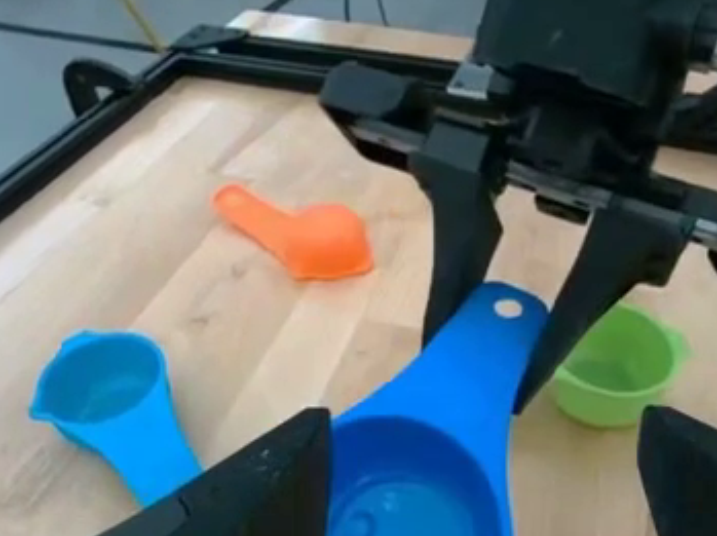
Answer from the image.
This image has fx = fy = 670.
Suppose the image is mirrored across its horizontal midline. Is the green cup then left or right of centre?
Right.

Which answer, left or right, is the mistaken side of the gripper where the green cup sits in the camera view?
Left.

